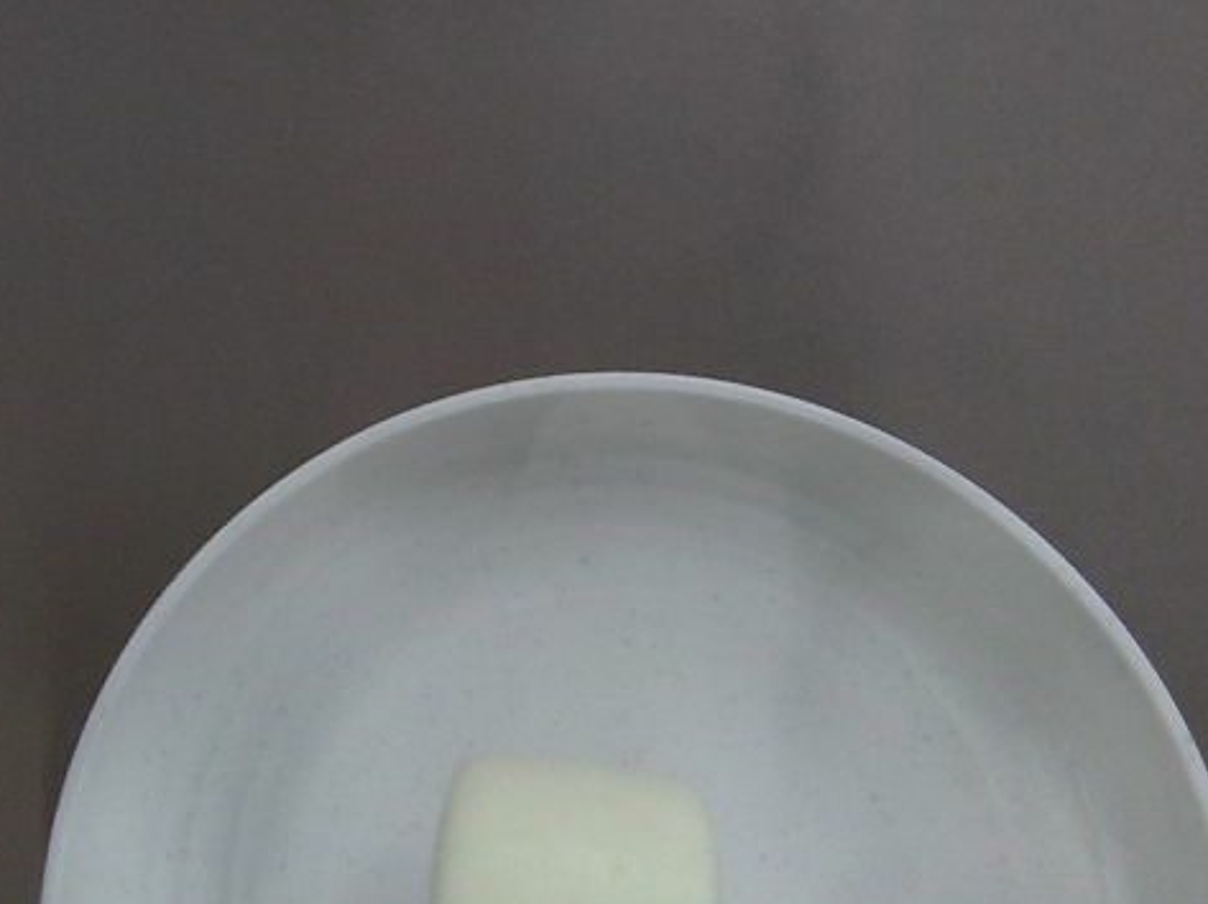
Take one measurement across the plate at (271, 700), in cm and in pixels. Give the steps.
Physical span ≈ 17.5 cm
Opposite edges: (90, 715), (1178, 715)
Apparent span = 1178 − 90 = 1088 px
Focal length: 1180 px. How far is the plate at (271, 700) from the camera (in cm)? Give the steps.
Distance from the camera = focal length × physical span ÷ apparent span = 1180 × 17.5 ÷ 1088 = 19.0 cm
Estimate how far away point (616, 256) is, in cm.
22.0
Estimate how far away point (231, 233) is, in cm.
22.7
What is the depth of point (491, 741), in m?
0.214
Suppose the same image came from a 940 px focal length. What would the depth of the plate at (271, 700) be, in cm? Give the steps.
Distance from the camera = focal length × physical span ÷ apparent span = 940 × 17.5 ÷ 1088 = 15.1 cm
